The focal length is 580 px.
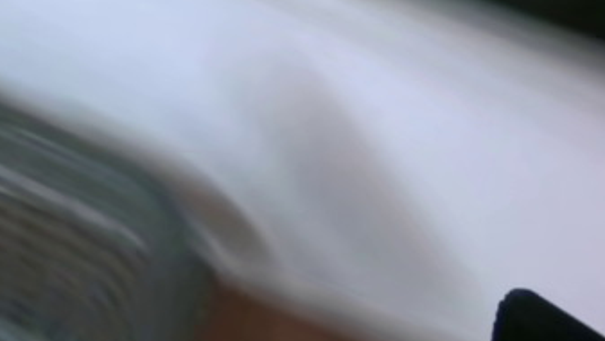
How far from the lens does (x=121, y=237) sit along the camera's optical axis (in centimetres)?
40.0

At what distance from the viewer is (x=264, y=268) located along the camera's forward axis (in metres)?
0.652

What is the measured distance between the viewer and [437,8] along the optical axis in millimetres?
418

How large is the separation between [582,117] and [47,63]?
0.428 metres

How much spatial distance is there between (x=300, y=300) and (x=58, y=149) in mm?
382

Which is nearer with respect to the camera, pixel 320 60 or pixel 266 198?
pixel 320 60

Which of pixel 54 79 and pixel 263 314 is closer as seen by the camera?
pixel 54 79

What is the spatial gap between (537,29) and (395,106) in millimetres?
115

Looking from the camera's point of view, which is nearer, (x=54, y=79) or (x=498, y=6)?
(x=498, y=6)

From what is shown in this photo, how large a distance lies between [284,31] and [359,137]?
0.115 meters

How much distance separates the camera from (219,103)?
0.480 m

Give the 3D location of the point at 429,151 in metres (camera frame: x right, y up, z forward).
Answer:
(0.102, 0.016, 0.486)

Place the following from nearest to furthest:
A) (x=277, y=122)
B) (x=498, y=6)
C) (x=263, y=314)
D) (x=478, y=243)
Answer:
(x=498, y=6) < (x=277, y=122) < (x=478, y=243) < (x=263, y=314)

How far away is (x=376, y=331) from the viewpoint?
0.695 meters

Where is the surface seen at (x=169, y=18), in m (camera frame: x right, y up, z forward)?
(-0.100, 0.115, 0.426)

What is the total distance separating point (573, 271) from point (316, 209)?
0.796 ft

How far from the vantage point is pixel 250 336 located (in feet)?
2.083

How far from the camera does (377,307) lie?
26.39 inches

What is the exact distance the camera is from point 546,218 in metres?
0.523

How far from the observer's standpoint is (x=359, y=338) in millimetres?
682

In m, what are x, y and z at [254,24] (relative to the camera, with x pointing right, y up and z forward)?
(-0.036, 0.108, 0.421)

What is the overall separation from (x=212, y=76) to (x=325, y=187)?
150mm

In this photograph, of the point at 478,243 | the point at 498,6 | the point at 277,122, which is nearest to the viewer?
the point at 498,6
